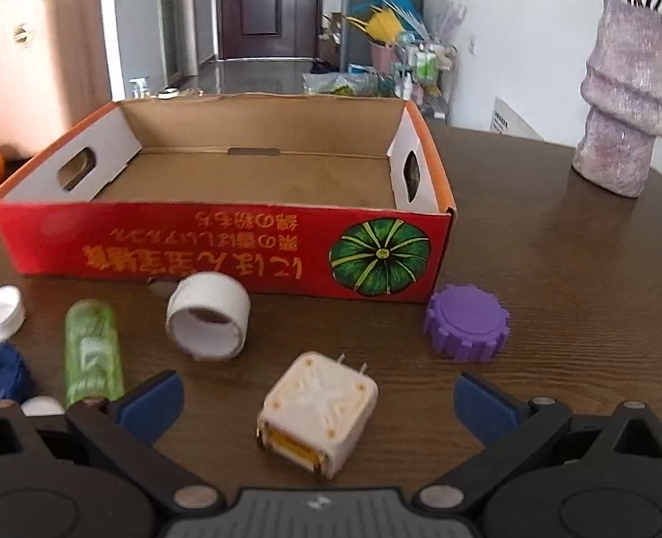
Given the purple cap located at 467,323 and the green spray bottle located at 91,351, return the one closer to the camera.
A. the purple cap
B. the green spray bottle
B. the green spray bottle
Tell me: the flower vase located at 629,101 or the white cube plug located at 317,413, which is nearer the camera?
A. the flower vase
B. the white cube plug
B. the white cube plug
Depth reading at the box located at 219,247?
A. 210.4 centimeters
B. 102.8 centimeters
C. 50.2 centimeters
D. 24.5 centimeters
D. 24.5 centimeters
